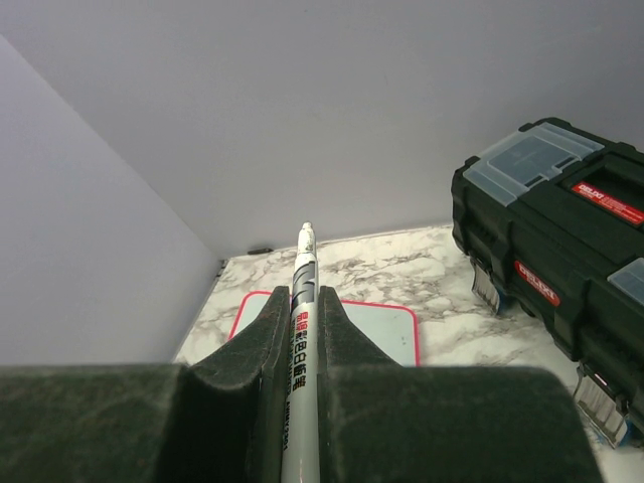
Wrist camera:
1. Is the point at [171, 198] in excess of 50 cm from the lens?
Yes
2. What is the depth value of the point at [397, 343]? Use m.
Close to 0.627 m.
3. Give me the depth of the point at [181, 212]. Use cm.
Roughly 104.7 cm.
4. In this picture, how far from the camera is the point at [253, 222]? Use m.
Approximately 1.000 m.
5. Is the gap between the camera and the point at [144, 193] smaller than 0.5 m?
No
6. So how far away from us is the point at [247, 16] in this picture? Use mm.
I'd estimate 622 mm.
